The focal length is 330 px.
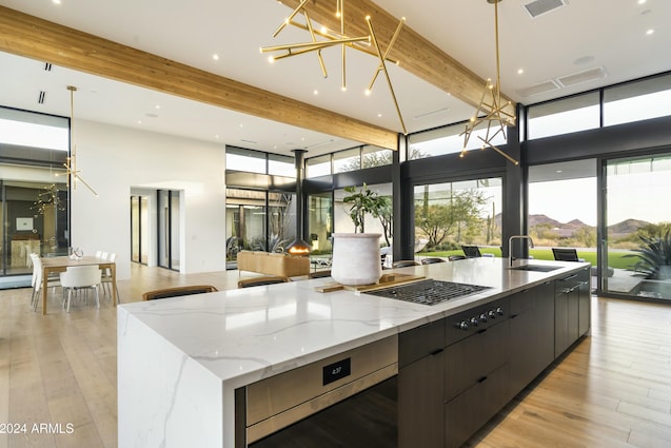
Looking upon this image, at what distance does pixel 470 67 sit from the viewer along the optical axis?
17.1 ft

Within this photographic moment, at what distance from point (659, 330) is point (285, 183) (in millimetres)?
9637

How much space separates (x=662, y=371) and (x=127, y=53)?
6776 mm

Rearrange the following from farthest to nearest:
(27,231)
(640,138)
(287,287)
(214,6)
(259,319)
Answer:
(27,231)
(640,138)
(214,6)
(287,287)
(259,319)

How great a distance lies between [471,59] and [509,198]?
306 cm

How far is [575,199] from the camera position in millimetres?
7143

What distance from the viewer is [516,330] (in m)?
2.25

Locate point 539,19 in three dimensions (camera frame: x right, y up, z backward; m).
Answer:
(2.38, 2.38, -3.90)

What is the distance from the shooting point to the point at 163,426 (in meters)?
1.12

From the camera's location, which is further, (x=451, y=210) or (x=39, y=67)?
(x=451, y=210)

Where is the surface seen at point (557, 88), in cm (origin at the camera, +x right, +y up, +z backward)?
(384, 235, -580)

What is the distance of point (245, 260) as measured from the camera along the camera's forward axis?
8488 millimetres

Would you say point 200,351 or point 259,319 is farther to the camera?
point 259,319

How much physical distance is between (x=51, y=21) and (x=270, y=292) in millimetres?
4405

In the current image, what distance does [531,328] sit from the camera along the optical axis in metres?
2.47

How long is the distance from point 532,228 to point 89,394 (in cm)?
785

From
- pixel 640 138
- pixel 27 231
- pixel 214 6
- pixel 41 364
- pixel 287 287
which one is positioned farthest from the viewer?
pixel 27 231

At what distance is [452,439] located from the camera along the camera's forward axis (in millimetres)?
1667

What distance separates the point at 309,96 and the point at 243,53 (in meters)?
1.75

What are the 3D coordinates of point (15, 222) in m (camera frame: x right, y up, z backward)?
(-6.68, 0.02, -6.96)

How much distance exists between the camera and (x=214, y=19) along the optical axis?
382 cm

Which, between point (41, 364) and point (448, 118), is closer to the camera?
point (41, 364)

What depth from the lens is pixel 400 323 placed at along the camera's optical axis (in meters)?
1.33
